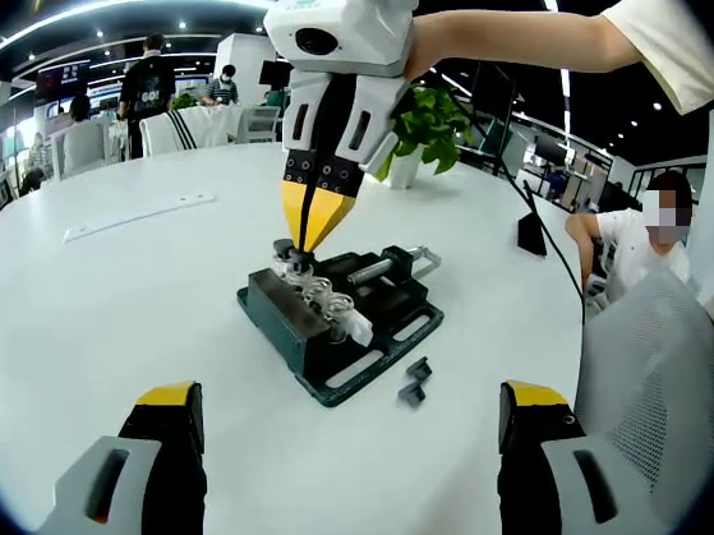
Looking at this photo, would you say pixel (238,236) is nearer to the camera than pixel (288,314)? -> nope
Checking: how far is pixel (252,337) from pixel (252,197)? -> 32.6 cm
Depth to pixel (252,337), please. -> 19.2 cm
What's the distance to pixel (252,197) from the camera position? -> 44.2 cm
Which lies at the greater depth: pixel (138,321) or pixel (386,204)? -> pixel (386,204)
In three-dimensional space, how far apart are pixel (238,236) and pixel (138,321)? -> 17.6 cm
